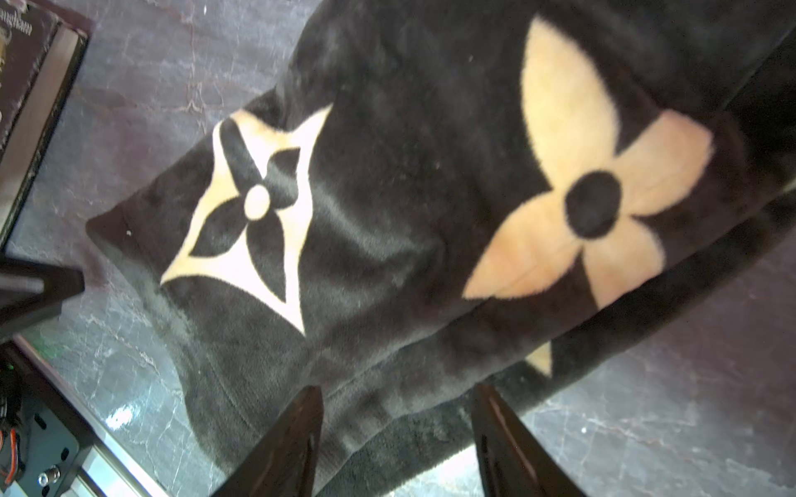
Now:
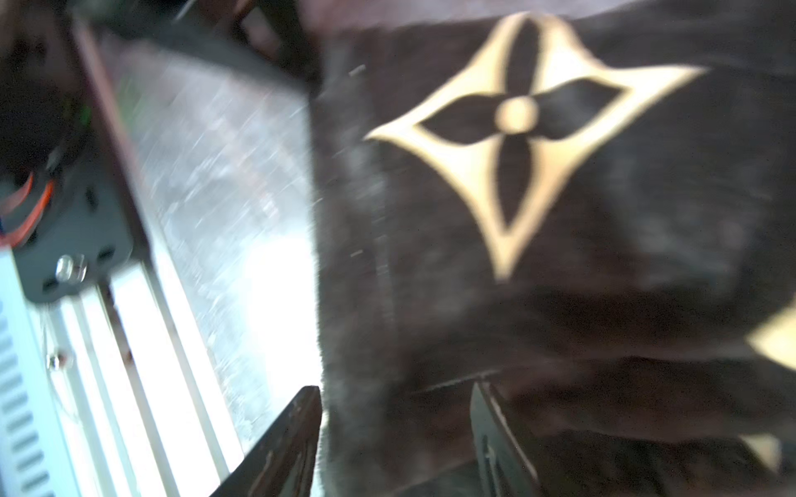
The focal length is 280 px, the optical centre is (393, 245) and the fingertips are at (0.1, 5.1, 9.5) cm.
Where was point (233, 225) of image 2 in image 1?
[133, 386]
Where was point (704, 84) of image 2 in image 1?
[336, 116]
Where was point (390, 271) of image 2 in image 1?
[220, 376]
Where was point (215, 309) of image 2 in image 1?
[149, 449]
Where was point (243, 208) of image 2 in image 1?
[132, 370]
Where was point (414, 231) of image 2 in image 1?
[222, 337]
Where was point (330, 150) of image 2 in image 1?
[149, 306]
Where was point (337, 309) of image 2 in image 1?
[201, 421]
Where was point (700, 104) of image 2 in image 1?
[345, 131]
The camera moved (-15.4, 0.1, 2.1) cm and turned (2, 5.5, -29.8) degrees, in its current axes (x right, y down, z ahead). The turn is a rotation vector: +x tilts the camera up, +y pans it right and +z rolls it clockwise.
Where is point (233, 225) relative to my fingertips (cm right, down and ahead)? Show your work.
In image 1: (133, 386)
Lens distortion: small
With the camera's turn undone = (133, 386) rotated by (-2, -5.5, 29.8) degrees = (30, 240)
Parallax in x = 30 − 233 = -203 px
Pixels from centre = 30 − 393 = -363 px
Depth = (focal length × move right − pixels from centre × move ahead) / parallax = (280 × (-15.4) − (-363) × 2.1) / (-203) = (-4312 − (-762.3)) / (-203) = -3549.7 / (-203) = 17.5 cm
Right of the camera = (x − centre x) × depth / focal length = (233 − 393) × 17.5 / 280 = -10.0 cm
Down from the camera = (y − centre y) × depth / focal length = (225 − 245) × 17.5 / 280 = -1.2 cm
Offset = (right, down, depth) − fingertips = (-10.0, -1.2, 17.5) − (0.1, 5.1, 9.5) = (-10.1, -6.3, 8.0) cm
Between the fingers? no
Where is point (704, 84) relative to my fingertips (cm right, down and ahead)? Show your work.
In image 1: (336, 116)
Lens distortion: small
With the camera's turn undone = (336, 116) rotated by (-2, -5.5, 29.8) degrees = (380, 108)
Parallax in x = 380 − 704 = -324 px
Pixels from centre = 380 − 393 = -13 px
Depth = (focal length × move right − pixels from centre × move ahead) / parallax = (280 × (-15.4) − (-13) × 2.1) / (-324) = (-4312 − (-27.3)) / (-324) = -4284.7 / (-324) = 13.2 cm
Right of the camera ≈ 14.8 cm
Down from the camera ≈ -7.1 cm
Offset = (right, down, depth) − fingertips = (14.8, -7.1, 13.2) − (0.1, 5.1, 9.5) = (14.7, -12.2, 3.7) cm
Between the fingers? no
